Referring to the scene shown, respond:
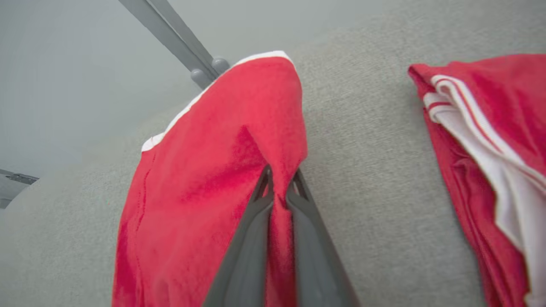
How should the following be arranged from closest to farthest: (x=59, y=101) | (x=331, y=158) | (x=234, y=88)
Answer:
1. (x=234, y=88)
2. (x=331, y=158)
3. (x=59, y=101)

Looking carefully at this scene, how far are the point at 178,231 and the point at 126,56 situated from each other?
55.4cm

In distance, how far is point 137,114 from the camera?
0.68 m

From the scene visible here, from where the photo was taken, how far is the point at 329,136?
0.20 metres

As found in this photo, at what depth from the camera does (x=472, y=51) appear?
0.19m

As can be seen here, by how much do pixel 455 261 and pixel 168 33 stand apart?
0.60 m

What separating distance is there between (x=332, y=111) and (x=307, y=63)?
0.08 m

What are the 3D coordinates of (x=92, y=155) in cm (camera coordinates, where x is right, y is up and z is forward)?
(-29.3, -0.5, 33.7)

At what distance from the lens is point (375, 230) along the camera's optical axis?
152 mm

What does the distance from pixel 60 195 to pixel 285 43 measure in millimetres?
539

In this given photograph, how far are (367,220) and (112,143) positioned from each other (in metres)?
0.38

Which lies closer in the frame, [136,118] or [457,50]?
[457,50]

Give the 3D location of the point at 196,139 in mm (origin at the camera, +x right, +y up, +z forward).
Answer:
(-50, 9, 139)

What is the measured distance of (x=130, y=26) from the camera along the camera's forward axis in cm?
44.7

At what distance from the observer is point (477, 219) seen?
12.4cm

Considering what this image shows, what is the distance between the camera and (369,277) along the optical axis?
14.1 centimetres

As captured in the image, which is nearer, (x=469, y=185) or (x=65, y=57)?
(x=469, y=185)

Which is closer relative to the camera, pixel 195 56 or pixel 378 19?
pixel 378 19

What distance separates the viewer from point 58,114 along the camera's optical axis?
63.8 cm

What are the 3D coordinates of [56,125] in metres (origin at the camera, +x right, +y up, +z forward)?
(-0.727, 0.092, 0.682)

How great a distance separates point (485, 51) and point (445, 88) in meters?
0.09

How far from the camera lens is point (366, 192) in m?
0.16

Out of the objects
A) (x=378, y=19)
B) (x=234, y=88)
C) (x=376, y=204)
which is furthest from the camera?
(x=378, y=19)
